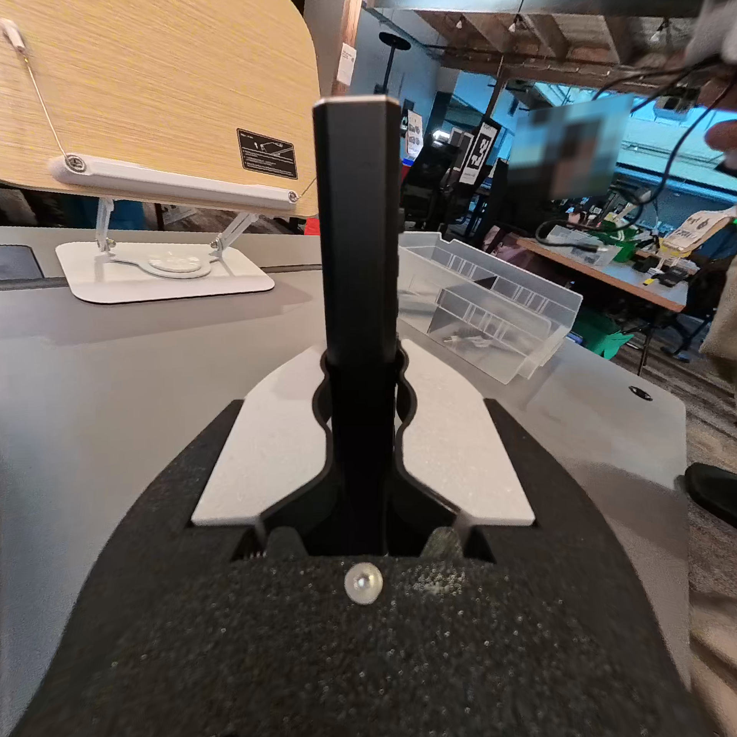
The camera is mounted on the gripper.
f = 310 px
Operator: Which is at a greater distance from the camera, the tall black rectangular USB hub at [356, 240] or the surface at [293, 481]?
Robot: tall black rectangular USB hub at [356, 240]
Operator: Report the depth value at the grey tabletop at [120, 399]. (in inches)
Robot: 9.4
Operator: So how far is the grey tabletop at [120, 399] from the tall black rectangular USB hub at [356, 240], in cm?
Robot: 24.8
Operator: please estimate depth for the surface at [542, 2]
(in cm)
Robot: 322.2
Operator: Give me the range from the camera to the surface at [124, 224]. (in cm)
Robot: 179.2
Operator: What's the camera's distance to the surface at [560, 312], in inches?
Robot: 20.0
